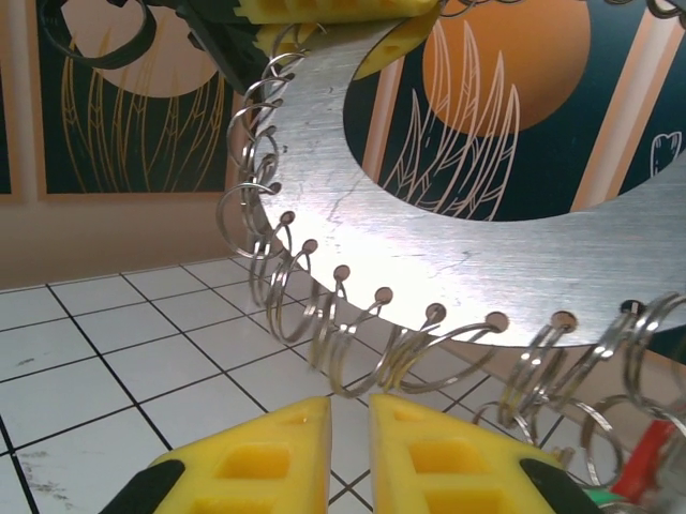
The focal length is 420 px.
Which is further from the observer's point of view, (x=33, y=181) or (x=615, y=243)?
(x=33, y=181)

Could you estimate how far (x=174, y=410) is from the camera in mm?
421

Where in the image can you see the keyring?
[429,247]

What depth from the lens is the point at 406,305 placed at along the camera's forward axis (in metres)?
0.09

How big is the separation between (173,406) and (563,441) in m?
0.43

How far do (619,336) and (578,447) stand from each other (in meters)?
0.51

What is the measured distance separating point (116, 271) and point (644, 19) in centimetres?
82.9

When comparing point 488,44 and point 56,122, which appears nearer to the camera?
point 488,44

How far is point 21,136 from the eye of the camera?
593mm

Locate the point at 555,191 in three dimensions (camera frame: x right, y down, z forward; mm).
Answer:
(274, -90, 541)

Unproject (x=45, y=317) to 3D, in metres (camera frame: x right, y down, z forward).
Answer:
(-0.374, 0.071, 0.528)

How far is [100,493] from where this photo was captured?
0.33 metres

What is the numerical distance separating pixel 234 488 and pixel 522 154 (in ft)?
1.94

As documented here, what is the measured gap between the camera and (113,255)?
2.392 ft

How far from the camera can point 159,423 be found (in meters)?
0.40

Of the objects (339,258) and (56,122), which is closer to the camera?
(339,258)

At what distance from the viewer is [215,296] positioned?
0.66 meters

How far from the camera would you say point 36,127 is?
0.60 m
